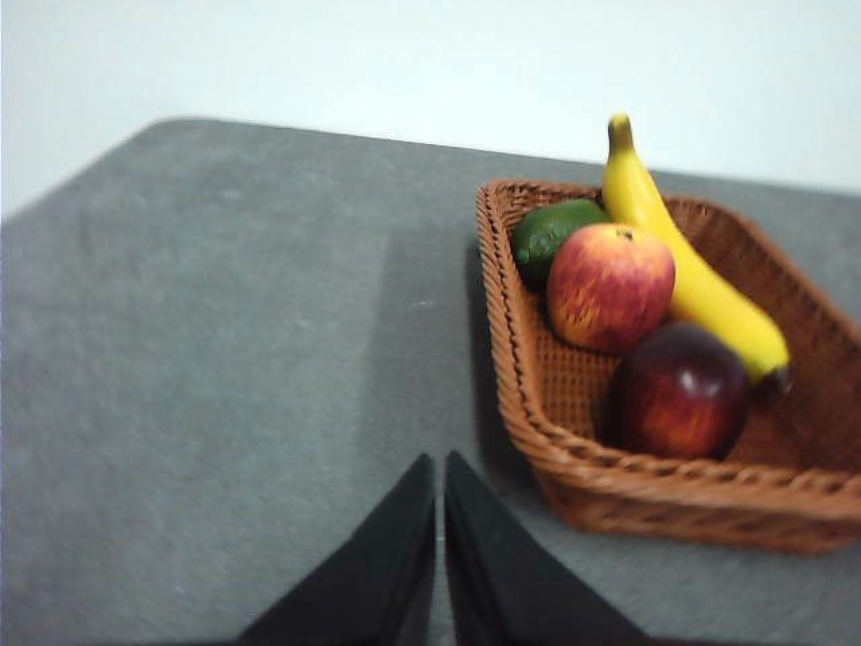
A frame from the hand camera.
1. Is the green fruit at <542, 232> leftwards compared to the claw?
a: No
b: Yes
a
2. Are the gripper fingertips closer than 10 cm to the red-and-yellow apple at <611, 281>?
a: Yes
b: No
b
3. I need to center on the yellow banana at <706, 299>. Shift left or right?
a: left
b: right
b
4. Horizontal and vertical move so the jaws point at the brown wicker basket at <784, 491>?
a: right 11.8 cm / down 5.8 cm
b: left 11.8 cm / up 5.8 cm
c: left 11.8 cm / down 5.8 cm
d: right 11.8 cm / up 5.8 cm
a
